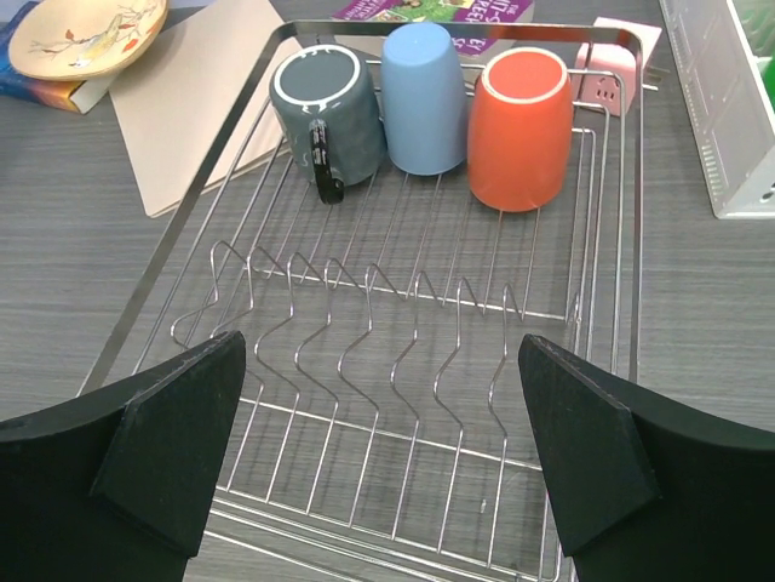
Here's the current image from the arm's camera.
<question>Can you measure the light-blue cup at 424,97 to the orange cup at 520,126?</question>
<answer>82 millimeters</answer>
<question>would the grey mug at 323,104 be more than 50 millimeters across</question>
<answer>yes</answer>
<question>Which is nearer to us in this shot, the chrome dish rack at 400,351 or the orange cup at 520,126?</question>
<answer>the orange cup</answer>
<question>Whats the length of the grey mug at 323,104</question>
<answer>121 millimeters</answer>
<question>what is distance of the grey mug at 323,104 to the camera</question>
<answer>363 millimeters</answer>
